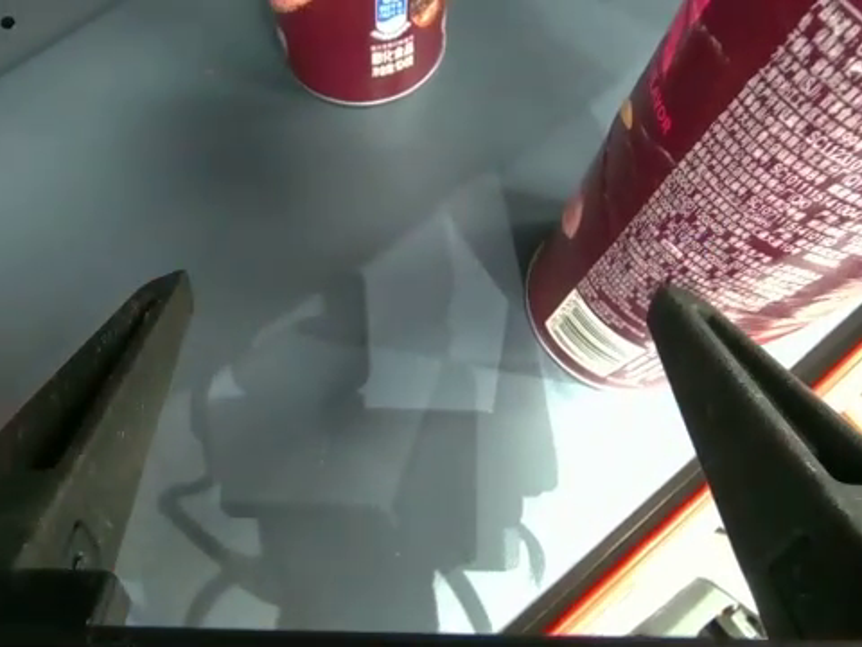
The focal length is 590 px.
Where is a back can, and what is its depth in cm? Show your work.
Location: (365, 44)
Edge pixels: (286, 53), (442, 53)
Apparent span = 442 - 286 = 156 px
True span ~ 6.1 cm
Distance from the camera = focal length * true span / apparent span = 590 * 6.1 / 156 = 23.1 cm
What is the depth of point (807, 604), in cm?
7.8
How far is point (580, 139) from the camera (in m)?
0.224
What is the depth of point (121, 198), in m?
0.229
